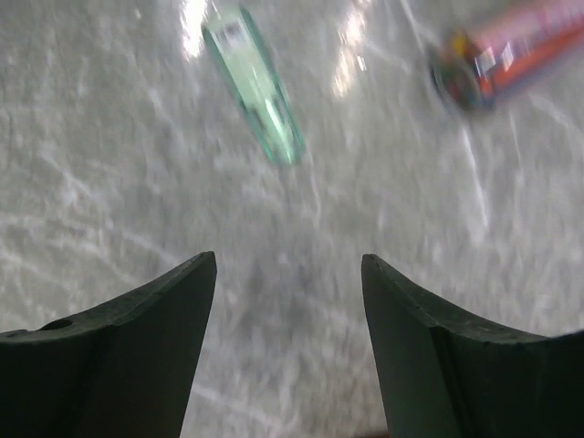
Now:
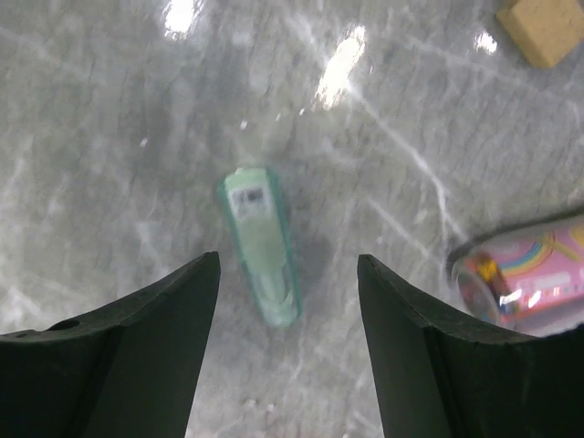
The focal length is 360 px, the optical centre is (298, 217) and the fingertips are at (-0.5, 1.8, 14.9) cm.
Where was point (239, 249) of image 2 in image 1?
[234, 90]
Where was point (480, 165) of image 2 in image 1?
out of view
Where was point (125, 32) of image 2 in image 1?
out of view
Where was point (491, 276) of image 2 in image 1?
[463, 44]
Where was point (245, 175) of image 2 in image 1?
[223, 16]
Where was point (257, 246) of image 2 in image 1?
[249, 83]
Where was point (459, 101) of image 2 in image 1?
out of view
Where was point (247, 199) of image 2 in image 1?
[228, 33]
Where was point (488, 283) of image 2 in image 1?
[463, 55]
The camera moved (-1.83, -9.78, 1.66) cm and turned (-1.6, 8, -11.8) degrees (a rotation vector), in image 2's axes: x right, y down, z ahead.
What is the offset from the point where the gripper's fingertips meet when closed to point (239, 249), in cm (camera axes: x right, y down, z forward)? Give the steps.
In image 1: (234, 90)
Lens distortion: small
Without the rotation = (234, 90) rotated by (1.6, -8, 11.8) degrees = (210, 58)
Shift in y = 58 - 249 = -191 px
Pixels from centre = 58 - 217 = -159 px
Depth = (focal length * move down - pixels from centre * move ahead) / shift = (360 * (-9.78) - (-159) * 1.66) / (-191) = (-3520.8 - (-263.94)) / (-191) = -3256.86 / (-191) = 17.1 cm
Right of the camera = (x - centre x) * depth / focal length = (239 - 298) * 17.1 / 360 = -2.8 cm
Down from the camera = (y - centre y) * depth / focal length = (249 - 217) * 17.1 / 360 = 1.5 cm
From the fingertips = (right, down, depth) - fingertips = (-2.8, 1.5, 17.1) - (-0.5, 1.8, 14.9) = (-2.3, -0.3, 2.2) cm
Between the fingers? no
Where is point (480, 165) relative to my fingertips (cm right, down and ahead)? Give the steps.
In image 1: out of view, so can't triangulate
Depth ~ 17.8 cm
Right of the camera = (x - centre x) * depth / focal length = (480 - 298) * 17.8 / 360 = 9.0 cm
Down from the camera = (y - centre y) * depth / focal length = (165 - 217) * 17.8 / 360 = -2.6 cm
From the fingertips = (right, down, depth) - fingertips = (9.0, -2.6, 17.8) - (-0.5, 1.8, 14.9) = (9.5, -4.4, 2.9) cm
Between the fingers? no
